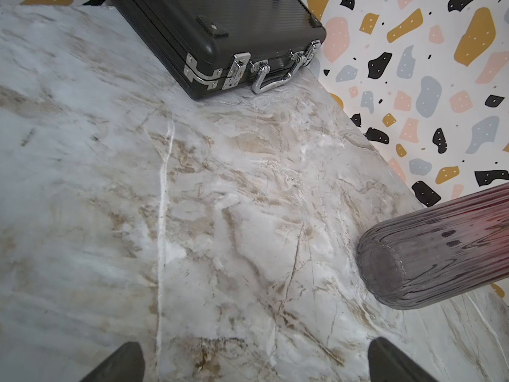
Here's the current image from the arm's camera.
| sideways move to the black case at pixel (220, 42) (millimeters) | left: 34 |
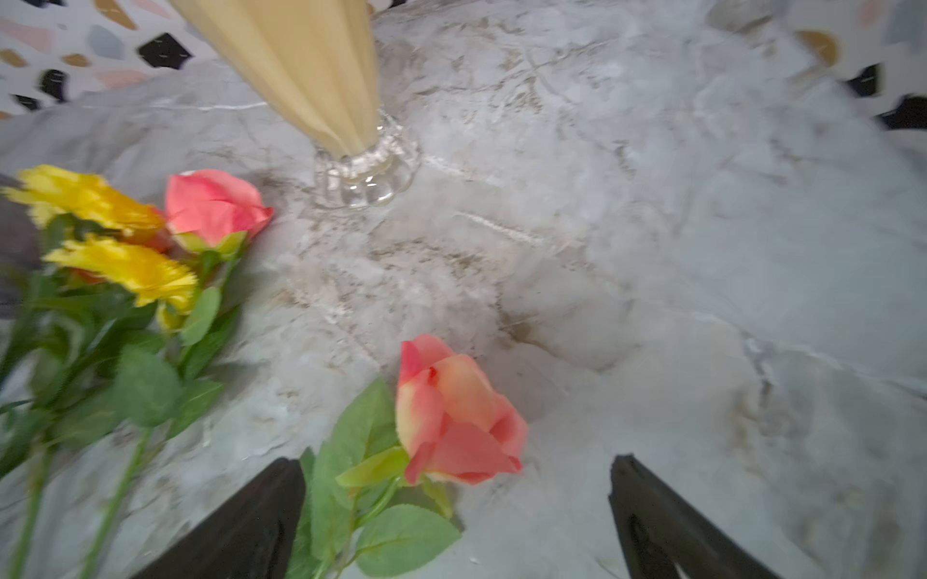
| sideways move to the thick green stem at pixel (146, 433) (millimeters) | left: 208 |
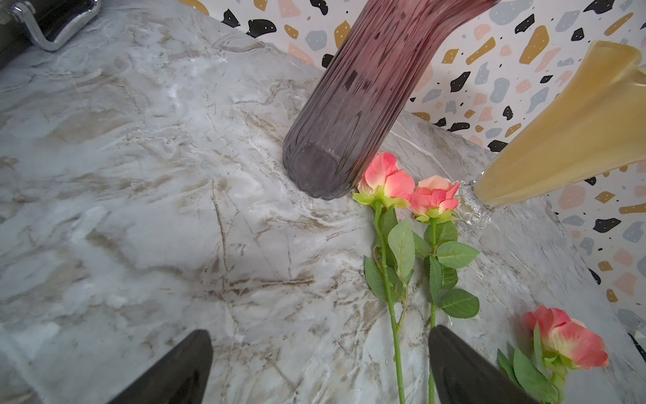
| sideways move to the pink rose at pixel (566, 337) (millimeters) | right: 312 |
